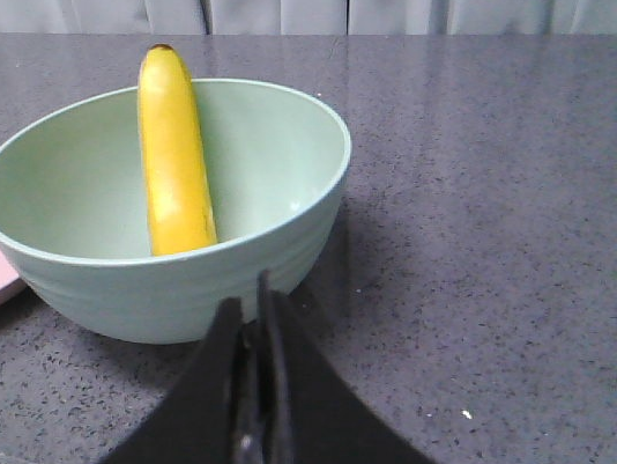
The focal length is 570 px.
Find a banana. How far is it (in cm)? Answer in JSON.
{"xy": [179, 199], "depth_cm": 32.1}
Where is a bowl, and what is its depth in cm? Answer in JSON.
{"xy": [60, 203], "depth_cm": 35.4}
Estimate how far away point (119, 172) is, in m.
0.387
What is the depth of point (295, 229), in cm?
24.2
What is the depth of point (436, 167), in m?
0.456
